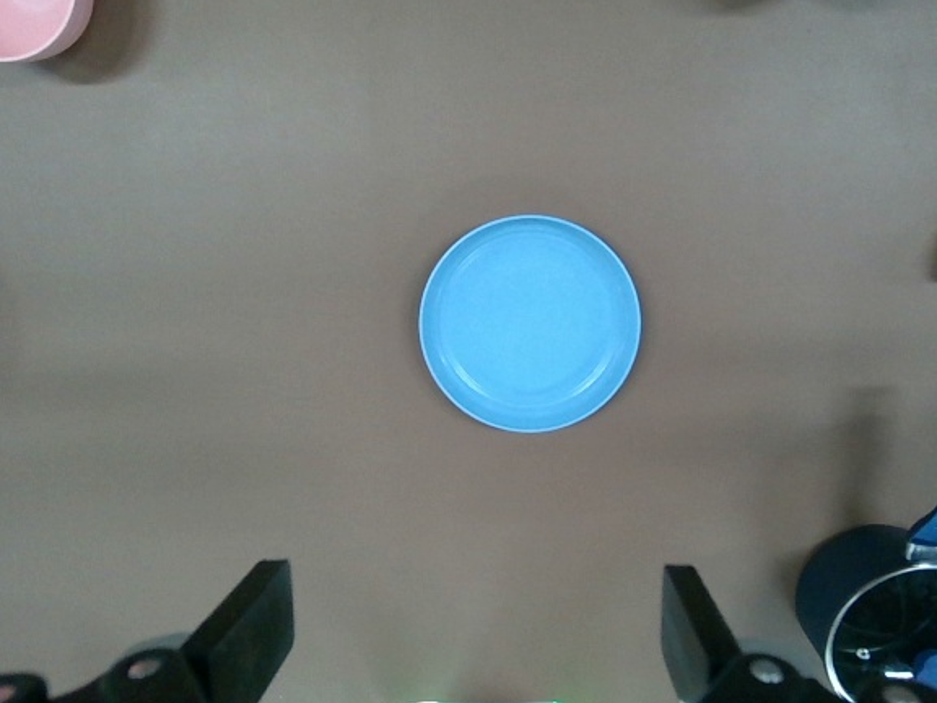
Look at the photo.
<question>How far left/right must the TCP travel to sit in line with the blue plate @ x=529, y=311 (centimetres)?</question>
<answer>Right: 1.9 cm</answer>
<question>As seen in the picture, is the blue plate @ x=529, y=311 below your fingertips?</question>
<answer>No</answer>
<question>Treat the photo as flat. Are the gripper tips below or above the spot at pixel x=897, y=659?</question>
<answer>Above</answer>
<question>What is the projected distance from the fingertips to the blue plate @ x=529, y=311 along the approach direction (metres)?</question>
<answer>Roughly 0.425 m</answer>
